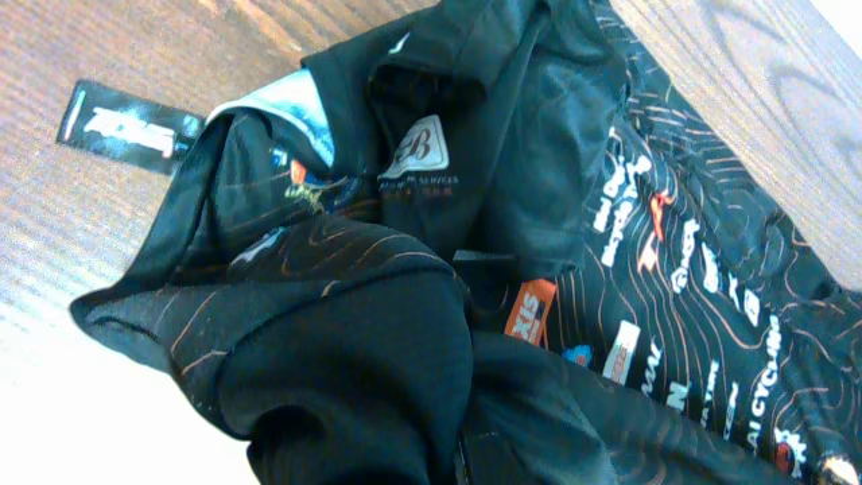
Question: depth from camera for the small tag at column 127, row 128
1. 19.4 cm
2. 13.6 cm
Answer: 1

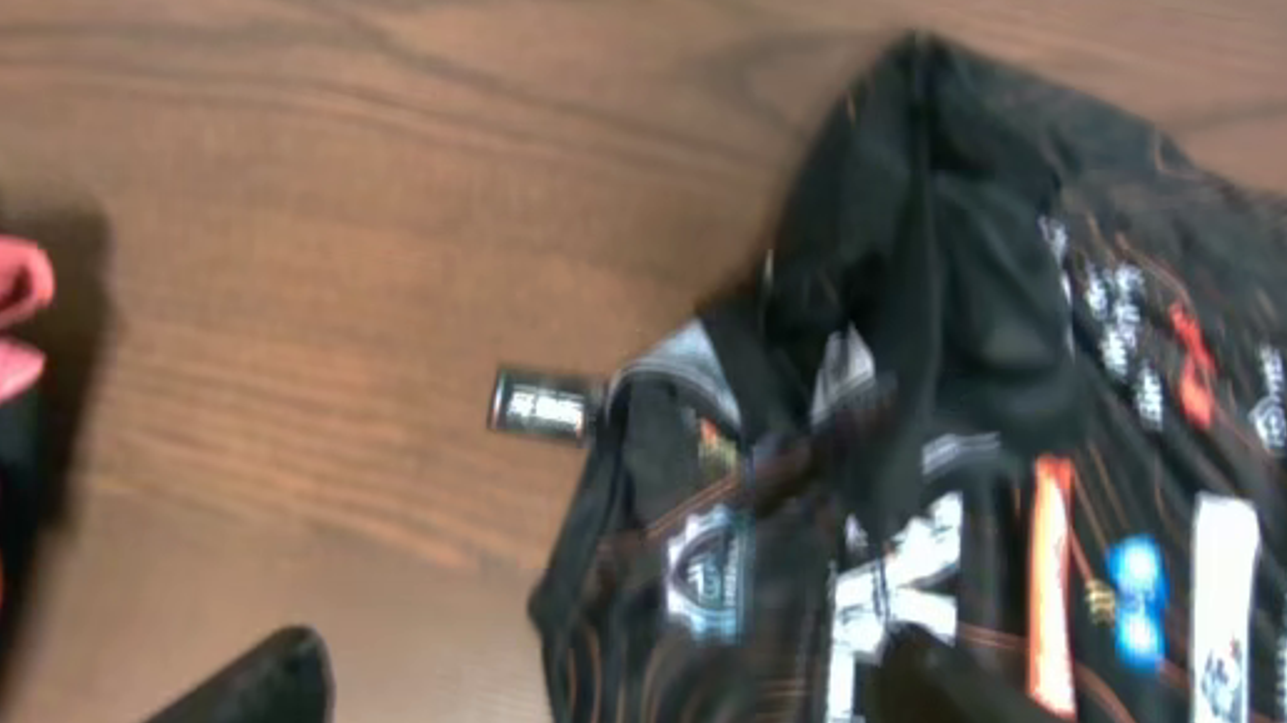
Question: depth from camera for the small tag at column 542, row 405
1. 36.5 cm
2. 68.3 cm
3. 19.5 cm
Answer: 1

